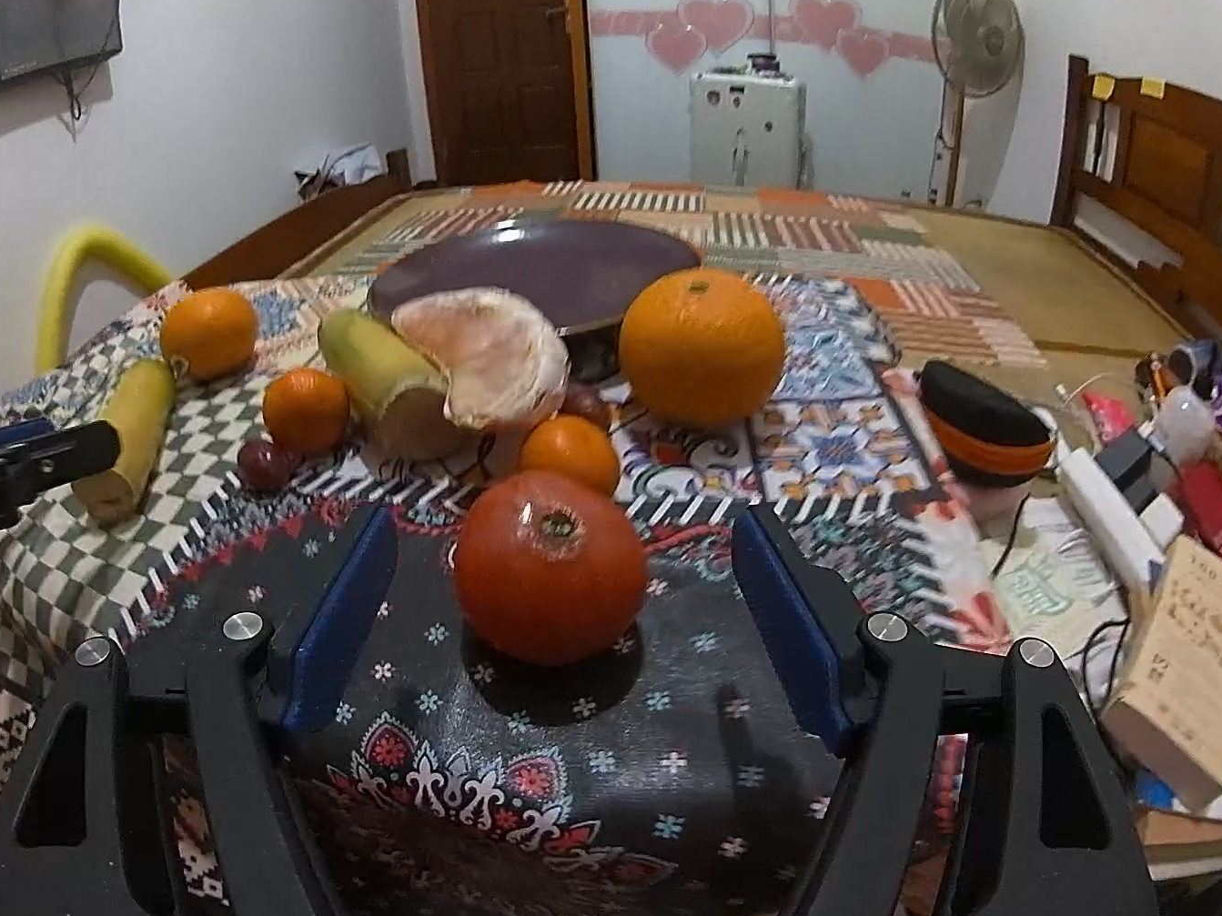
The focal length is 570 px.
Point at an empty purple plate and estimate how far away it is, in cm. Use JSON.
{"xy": [541, 267], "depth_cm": 36.1}
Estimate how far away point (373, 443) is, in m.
0.225
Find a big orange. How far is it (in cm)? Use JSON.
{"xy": [702, 347], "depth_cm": 19.4}
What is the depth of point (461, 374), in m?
0.197
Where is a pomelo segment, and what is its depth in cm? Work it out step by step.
Pixel: (487, 358)
Edge pixels: (445, 378), (546, 318)
Apparent size = sqrt((546 - 445)^2 + (378 - 318)^2) = 117 px
Physical size: about 4.3 cm
Depth = focal length * physical size / apparent size = 570 * 4.3 / 117 = 20.9 cm
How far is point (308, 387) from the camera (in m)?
0.206
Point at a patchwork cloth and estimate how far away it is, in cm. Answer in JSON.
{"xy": [833, 408], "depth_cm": 22.2}
